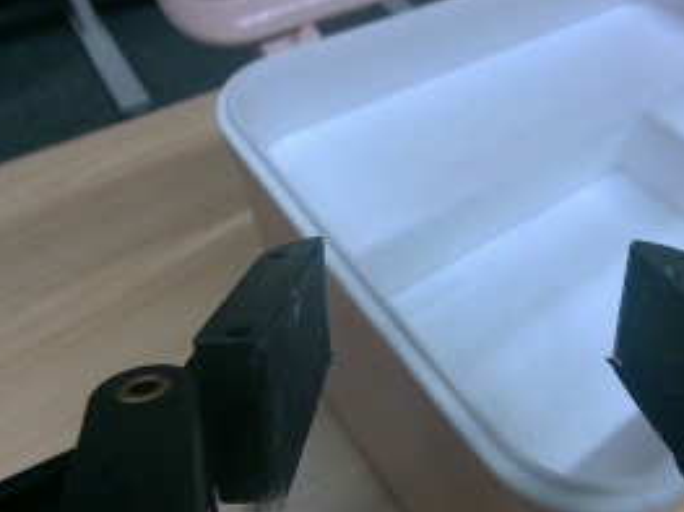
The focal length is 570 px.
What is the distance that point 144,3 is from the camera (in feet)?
5.474

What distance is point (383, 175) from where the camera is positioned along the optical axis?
8.70 inches

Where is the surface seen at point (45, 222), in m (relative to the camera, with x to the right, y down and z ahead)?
(-0.154, -0.018, 0.322)

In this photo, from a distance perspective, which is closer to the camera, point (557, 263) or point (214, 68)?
point (557, 263)

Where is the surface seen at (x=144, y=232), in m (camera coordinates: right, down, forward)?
(-0.102, -0.012, 0.313)

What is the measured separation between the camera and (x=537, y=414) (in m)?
0.166

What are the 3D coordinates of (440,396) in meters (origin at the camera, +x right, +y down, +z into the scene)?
(0.019, 0.027, 0.107)

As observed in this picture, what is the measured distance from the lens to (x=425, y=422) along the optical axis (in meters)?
0.125

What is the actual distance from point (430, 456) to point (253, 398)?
8.7 cm

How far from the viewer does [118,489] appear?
5.6 centimetres

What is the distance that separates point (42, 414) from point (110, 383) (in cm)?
21.0

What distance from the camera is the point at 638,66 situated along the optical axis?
252mm

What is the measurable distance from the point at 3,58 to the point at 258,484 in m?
1.730

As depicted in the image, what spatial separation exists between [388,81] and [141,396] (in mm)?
200

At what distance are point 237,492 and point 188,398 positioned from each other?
0.018 meters

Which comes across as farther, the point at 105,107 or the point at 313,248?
the point at 105,107

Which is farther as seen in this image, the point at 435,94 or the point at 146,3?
the point at 146,3

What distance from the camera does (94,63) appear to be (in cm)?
144.1

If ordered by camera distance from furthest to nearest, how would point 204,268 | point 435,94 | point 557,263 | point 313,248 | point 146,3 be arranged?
point 146,3 > point 204,268 > point 435,94 > point 557,263 > point 313,248

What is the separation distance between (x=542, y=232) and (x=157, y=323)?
180 mm

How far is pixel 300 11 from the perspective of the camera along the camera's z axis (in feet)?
0.881

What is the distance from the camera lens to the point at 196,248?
304mm

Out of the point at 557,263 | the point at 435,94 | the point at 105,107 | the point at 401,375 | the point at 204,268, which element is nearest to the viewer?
the point at 401,375
